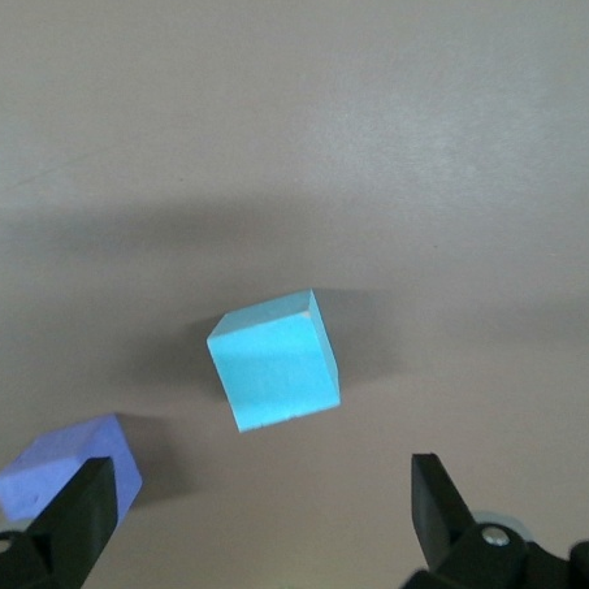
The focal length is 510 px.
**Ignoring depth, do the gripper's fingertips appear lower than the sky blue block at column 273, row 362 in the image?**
yes

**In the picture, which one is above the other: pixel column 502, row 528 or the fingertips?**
the fingertips

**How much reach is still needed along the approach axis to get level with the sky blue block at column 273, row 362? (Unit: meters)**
0.123 meters

